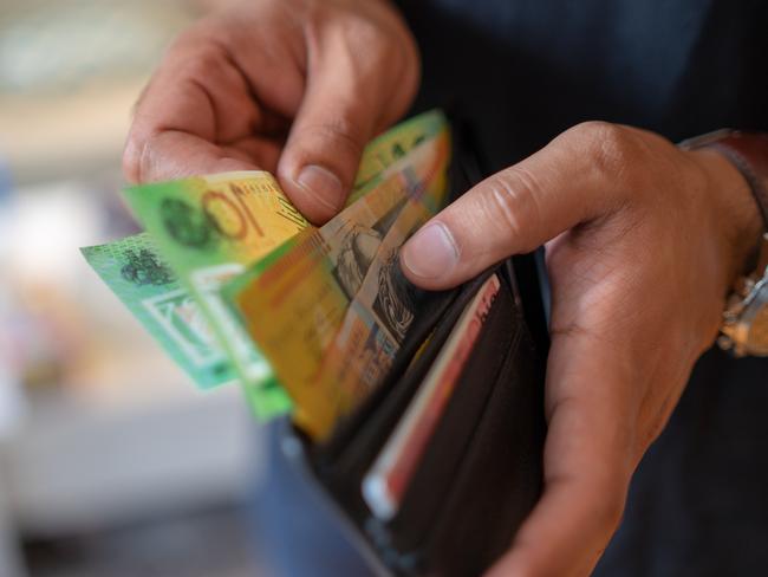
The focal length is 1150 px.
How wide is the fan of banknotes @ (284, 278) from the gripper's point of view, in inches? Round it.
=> 4
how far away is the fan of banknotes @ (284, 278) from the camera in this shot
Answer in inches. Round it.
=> 12
